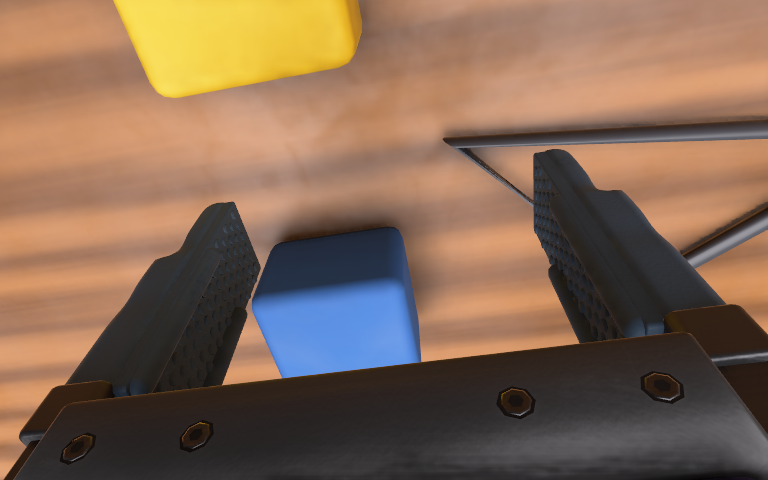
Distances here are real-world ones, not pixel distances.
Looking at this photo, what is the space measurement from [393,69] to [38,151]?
196 millimetres

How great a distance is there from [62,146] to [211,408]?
0.805ft

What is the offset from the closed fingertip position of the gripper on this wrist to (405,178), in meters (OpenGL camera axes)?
(0.011, 0.026, -0.103)

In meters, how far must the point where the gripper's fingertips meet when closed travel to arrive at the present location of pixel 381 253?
0.093

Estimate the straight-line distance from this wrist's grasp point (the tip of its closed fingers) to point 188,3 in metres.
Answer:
0.097

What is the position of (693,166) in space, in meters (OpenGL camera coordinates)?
(0.167, 0.040, -0.250)

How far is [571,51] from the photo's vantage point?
0.219m

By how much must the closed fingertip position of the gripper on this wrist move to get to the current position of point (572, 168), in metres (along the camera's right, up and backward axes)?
(0.051, 0.011, 0.027)

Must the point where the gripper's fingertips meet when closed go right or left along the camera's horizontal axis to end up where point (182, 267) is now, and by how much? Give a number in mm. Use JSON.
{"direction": "left", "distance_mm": 53}

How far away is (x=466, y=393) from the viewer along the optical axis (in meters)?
0.062

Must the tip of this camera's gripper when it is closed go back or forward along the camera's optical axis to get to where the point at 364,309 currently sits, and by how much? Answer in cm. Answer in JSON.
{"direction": "forward", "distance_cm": 7.6}

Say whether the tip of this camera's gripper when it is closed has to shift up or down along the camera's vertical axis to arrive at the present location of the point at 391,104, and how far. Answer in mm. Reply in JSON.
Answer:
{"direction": "up", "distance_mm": 60}

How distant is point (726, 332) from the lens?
0.236 feet

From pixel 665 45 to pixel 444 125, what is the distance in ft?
0.354

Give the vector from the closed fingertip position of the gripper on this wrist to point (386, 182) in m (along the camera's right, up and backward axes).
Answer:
(0.001, 0.024, -0.104)

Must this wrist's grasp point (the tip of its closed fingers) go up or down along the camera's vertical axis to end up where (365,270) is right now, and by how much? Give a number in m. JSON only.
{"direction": "down", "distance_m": 0.024}

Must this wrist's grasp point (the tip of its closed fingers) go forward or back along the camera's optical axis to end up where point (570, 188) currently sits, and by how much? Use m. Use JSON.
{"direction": "back", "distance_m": 0.034}

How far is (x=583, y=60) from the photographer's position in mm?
221

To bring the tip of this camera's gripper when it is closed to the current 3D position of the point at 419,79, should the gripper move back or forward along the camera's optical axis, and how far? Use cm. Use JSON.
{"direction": "forward", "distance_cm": 7.4}

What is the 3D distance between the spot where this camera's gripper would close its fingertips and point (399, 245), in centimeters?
10.2
